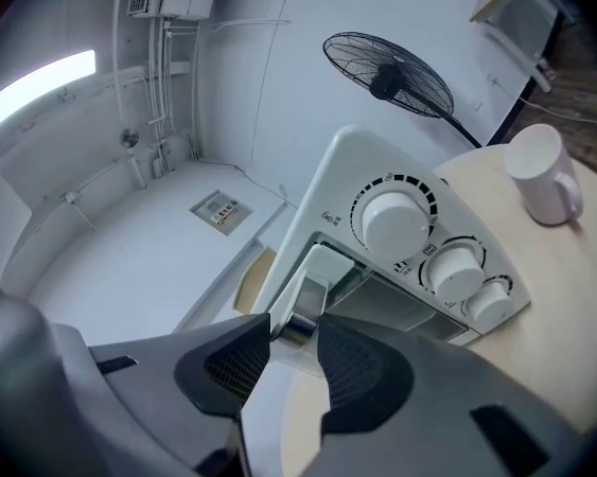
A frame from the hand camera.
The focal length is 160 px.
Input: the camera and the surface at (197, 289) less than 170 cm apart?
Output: Yes.
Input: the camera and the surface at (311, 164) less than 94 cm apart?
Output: No.
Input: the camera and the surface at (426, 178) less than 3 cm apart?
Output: No.
